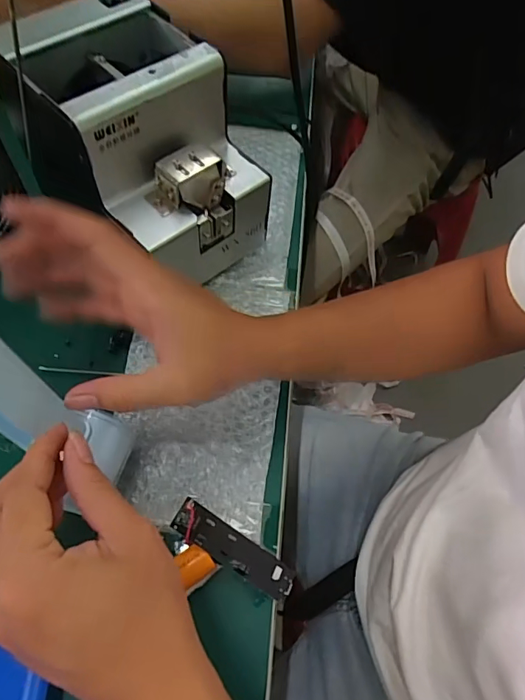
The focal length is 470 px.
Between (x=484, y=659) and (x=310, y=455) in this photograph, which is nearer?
(x=484, y=659)

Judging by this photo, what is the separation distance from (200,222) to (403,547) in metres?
0.288

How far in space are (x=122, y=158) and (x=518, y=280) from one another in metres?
0.312

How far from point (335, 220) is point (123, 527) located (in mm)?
708

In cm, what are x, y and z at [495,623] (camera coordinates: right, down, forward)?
(12.7, 14.9, 24.5)

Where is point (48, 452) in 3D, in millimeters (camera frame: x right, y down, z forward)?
(-104, 50, 227)

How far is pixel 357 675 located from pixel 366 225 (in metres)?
0.666

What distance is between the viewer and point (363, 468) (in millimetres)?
492

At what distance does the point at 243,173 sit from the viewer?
388mm

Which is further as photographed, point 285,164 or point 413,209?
point 413,209

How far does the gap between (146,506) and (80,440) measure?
11.2 cm

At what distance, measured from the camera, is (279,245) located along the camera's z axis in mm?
449

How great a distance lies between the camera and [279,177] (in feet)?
1.635

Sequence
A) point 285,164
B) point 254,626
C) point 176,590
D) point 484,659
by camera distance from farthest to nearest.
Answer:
point 285,164, point 254,626, point 484,659, point 176,590

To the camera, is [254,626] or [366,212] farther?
[366,212]

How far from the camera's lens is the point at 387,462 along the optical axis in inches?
19.41

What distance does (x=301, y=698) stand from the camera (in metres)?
0.408

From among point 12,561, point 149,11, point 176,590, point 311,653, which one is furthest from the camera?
point 311,653

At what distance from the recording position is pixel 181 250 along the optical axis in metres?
0.382

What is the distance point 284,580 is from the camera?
0.306 metres

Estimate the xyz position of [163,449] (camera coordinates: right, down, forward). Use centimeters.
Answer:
(-7.3, 7.3, 34.2)

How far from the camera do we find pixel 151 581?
20.1 centimetres

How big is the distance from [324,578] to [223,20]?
624mm
